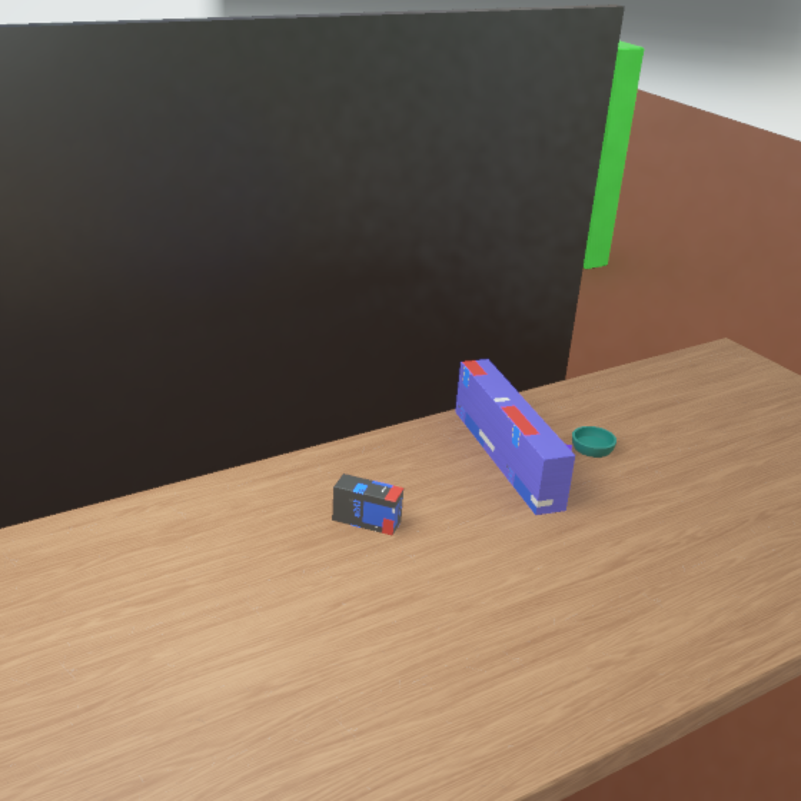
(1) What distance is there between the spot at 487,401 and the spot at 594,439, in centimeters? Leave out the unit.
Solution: 15.9
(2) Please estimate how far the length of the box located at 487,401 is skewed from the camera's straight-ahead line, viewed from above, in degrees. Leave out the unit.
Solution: 21
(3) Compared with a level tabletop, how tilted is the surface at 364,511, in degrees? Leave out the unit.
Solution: 90
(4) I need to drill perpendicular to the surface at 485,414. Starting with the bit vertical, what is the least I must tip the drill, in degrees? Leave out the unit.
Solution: 90
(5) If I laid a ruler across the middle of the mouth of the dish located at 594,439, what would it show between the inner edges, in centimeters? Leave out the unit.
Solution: 4.9
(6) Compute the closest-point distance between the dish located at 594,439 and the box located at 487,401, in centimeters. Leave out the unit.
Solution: 7.1
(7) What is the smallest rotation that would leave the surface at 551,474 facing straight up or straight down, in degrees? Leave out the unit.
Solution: 90
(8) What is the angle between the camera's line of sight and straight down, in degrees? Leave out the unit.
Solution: 62
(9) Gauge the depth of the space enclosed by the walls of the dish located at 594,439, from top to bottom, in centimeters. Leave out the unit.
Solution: 1.2
